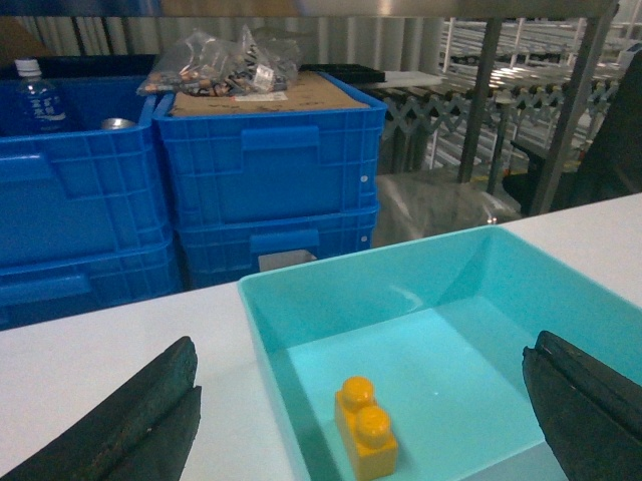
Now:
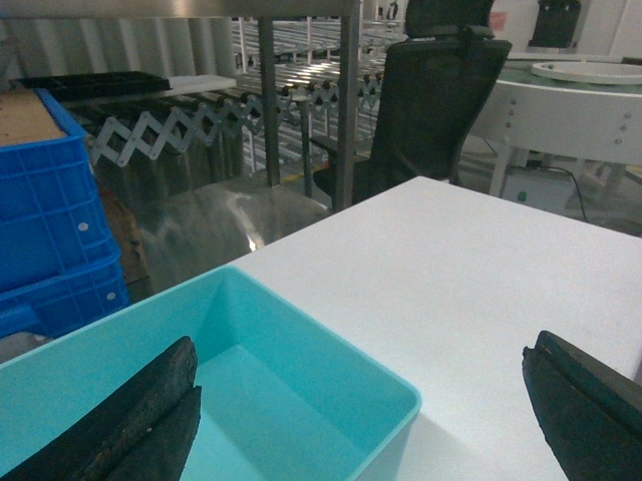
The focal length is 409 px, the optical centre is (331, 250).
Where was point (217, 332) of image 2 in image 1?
[470, 279]
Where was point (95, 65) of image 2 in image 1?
[321, 57]
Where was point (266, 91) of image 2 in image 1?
[479, 91]
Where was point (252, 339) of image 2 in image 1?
[500, 291]
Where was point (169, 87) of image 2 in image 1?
[383, 80]
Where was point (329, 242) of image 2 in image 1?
[551, 234]
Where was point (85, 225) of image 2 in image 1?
[365, 178]
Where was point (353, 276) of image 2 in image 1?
[580, 267]
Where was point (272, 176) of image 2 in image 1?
[463, 174]
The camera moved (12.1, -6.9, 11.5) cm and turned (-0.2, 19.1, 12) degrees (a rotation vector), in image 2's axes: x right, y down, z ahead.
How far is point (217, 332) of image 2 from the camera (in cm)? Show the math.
Same point in image 1: (470, 279)
Lens distortion: small
Corrected for the turn = (470, 279) rotated by (0.2, -19.1, -12) degrees = (332, 262)
Shift in x = 332 − 217 = 115 px
Pixels from centre = 332 − 331 = 1 px
Depth = (focal length × move right − pixels from centre × move ahead) / shift = (409 × 12.1 − 1 × 11.5) / 115 = (4948.9 − 11.5) / 115 = 4937.4 / 115 = 42.9 cm
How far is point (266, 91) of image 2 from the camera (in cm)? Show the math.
Same point in image 1: (479, 91)
Lens distortion: small
Corrected for the turn = (479, 91) rotated by (0.2, -19.1, -12) degrees = (304, 85)
Shift in x = 304 − 266 = 38 px
Pixels from centre = 304 − 331 = -27 px
Depth = (focal length × move right − pixels from centre × move ahead) / shift = (409 × 12.1 − (-27) × 11.5) / 38 = (4948.9 − (-310.5)) / 38 = 5259.4 / 38 = 138.4 cm
